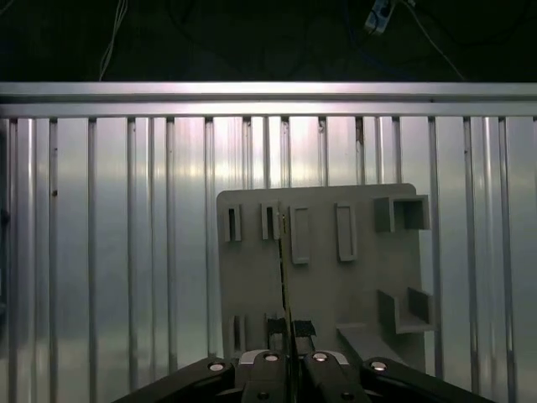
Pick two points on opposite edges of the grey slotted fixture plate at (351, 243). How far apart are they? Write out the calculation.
True size ≈ 20.4 cm
Opposite edges: (220, 283), (420, 275)
Size in pixels = √((420 - 220)² + (283 - 275)²) = 200 px
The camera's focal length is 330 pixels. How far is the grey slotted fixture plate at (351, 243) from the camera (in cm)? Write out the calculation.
Depth = focal length × true size / size in pixels = 330 × 20.4 / 200 = 33.7 cm
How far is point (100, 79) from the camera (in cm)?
113.1
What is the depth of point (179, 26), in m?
1.152
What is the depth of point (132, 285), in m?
0.337
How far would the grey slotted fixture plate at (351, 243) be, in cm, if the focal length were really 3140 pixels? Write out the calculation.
Depth = focal length × true size / size in pixels = 3140 × 20.4 / 200 = 320.3 cm
